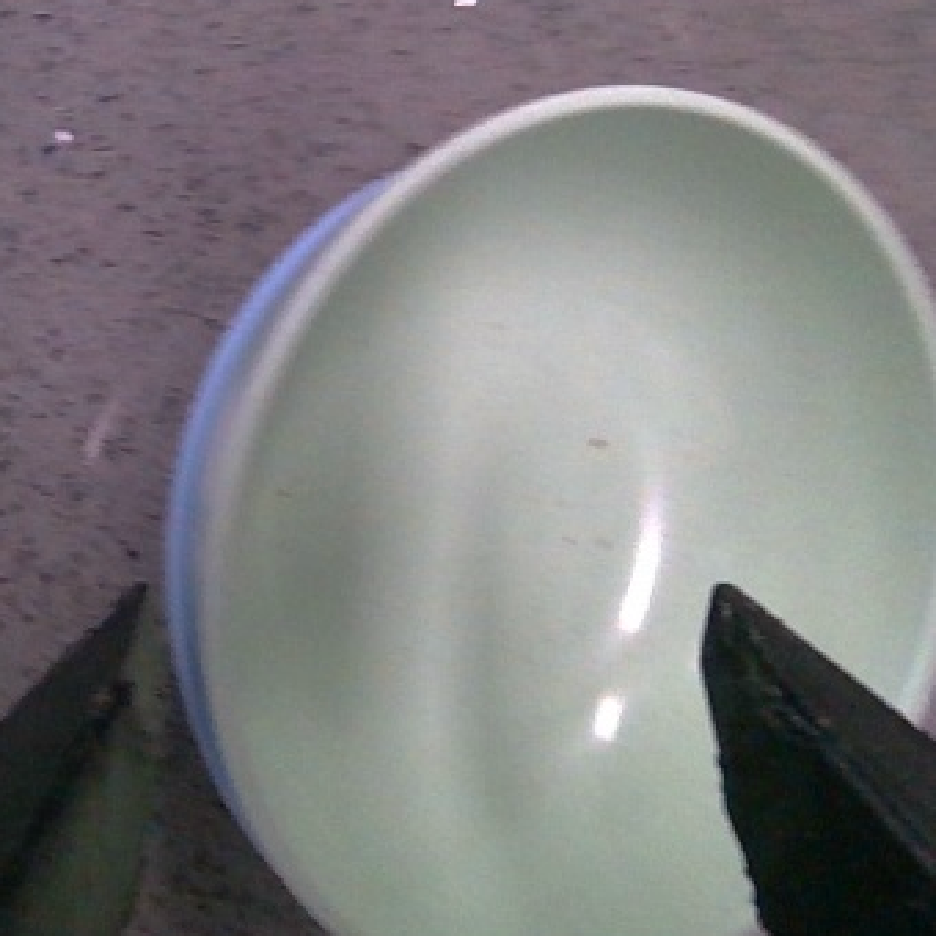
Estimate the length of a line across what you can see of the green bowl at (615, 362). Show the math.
Physical span ≈ 13.9 cm
Opposite edges: (296, 894), (852, 182)
Span in pixels = √((852 - 296)² + (894 - 182)²) = 903 px
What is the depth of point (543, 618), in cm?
22.3
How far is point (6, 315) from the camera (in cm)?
20.0
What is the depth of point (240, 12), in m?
0.22
